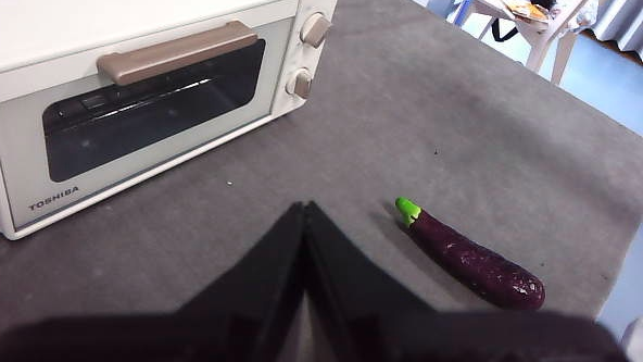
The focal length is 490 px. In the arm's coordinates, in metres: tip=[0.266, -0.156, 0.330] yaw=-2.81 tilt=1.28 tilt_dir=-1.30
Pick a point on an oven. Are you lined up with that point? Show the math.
Oven: pixel (143, 53)
Going straight down, the gripper lands: below the picture
Gap right in the picture ~ -0.102 m
Gap up in the picture ~ 0.248 m
Picture right, in the arm's axes = (cos(yaw), sin(yaw)) = (cos(-2.81), sin(-2.81)) = (-0.946, -0.326)
Picture up, in the arm's axes = (-sin(yaw), cos(yaw)) = (0.326, -0.946)
Move = gap right * picture right + gap up * picture up = -0.102 * (-0.946, -0.326) + 0.248 * (0.326, -0.946) = (0.177, -0.201) m
New position = tip + move = (0.266, -0.156) + (0.177, -0.201) = (0.443, -0.357) m
Length of the move = sqrt(0.177**2 + (-0.201)**2) = 0.268 m
Lined up (within 0.02 m)? 0.268 >= 0.02, so no
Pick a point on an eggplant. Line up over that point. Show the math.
Eggplant: pixel (470, 256)
Going straight down, the gripper lands: below the picture
Gap right in the picture ~ 0.231 m
Gap up in the picture ~ 0.238 m
Picture right, in the arm's axes = (cos(yaw), sin(yaw)) = (cos(-2.81), sin(-2.81)) = (-0.946, -0.326)
Picture up, in the arm's axes = (-sin(yaw), cos(yaw)) = (0.326, -0.946)
Move = gap right * picture right + gap up * picture up = 0.231 * (-0.946, -0.326) + 0.238 * (0.326, -0.946) = (-0.141, -0.300) m
New position = tip + move = (0.266, -0.156) + (-0.141, -0.300) = (0.125, -0.456) m
Length of the move = sqrt((-0.141)**2 + (-0.300)**2) = 0.331 m
Already lined up (within 0.02 m)? 0.331 >= 0.02, so no
